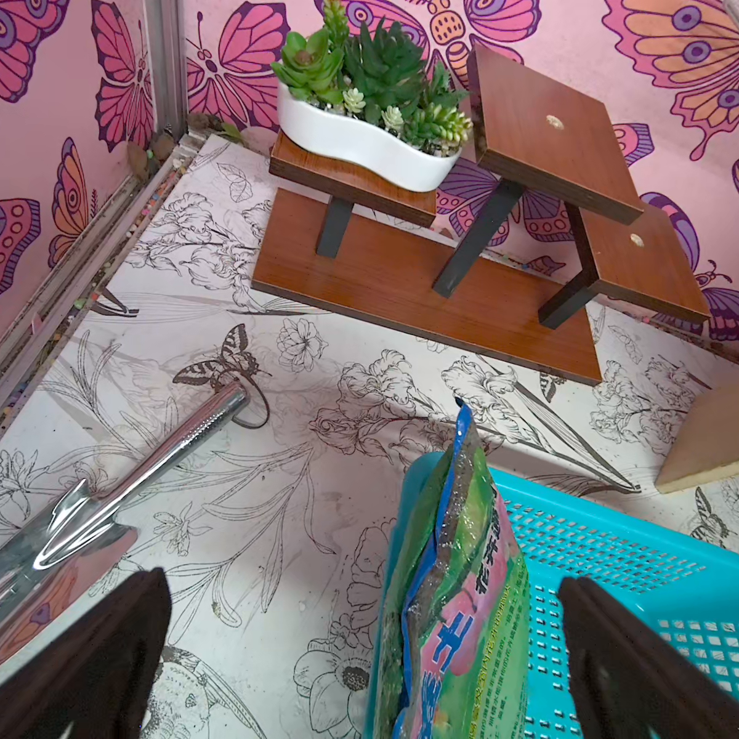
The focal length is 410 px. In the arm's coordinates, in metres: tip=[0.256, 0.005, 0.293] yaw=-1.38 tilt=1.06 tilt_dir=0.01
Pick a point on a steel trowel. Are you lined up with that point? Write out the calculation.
Steel trowel: pixel (81, 523)
Spot straight below the gripper: (256, 627)
Error right in the picture ≈ -0.136 m
Error up in the picture ≈ 0.061 m
Picture right, in the arm's axes = (cos(yaw), sin(yaw)) = (cos(-1.38), sin(-1.38)) = (0.190, -0.982)
Picture up, in the arm's axes = (-sin(yaw), cos(yaw)) = (0.982, 0.190)
Move = error right × picture right + error up × picture up = -0.136 × (0.190, -0.982) + 0.061 × (0.982, 0.190) = (0.034, 0.145) m
Goal = tip + move = (0.256, 0.005) + (0.034, 0.145) = (0.290, 0.150) m
Length of the move = √(0.034² + 0.145²) = 0.149 m
Lined up (within 0.02 m)? 0.149 ≥ 0.02, so no
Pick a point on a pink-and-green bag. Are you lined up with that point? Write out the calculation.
Pink-and-green bag: pixel (459, 608)
Spot straight below the gripper: (256, 627)
Error right in the picture ≈ 0.079 m
Error up in the picture ≈ 0.004 m
Picture right, in the arm's axes = (cos(yaw), sin(yaw)) = (cos(-1.38), sin(-1.38)) = (0.190, -0.982)
Picture up, in the arm's axes = (-sin(yaw), cos(yaw)) = (0.982, 0.190)
Move = error right × picture right + error up × picture up = 0.079 × (0.190, -0.982) + 0.004 × (0.982, 0.190) = (0.019, -0.077) m
Goal = tip + move = (0.256, 0.005) + (0.019, -0.077) = (0.275, -0.072) m
Length of the move = √(0.019² + (-0.077)²) = 0.079 m
Lined up (within 0.02 m)? 0.079 ≥ 0.02, so no
